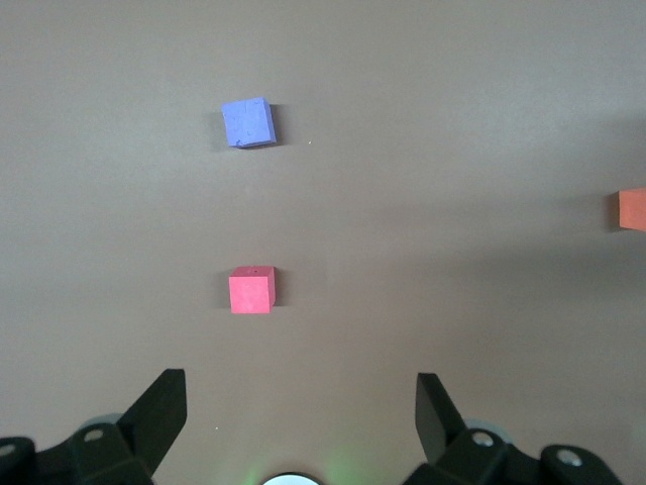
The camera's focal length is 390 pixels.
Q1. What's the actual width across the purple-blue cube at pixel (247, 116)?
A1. 6.6cm

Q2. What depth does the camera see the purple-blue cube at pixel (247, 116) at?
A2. 54.5cm

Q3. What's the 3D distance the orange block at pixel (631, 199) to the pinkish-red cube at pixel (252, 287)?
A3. 59.6cm

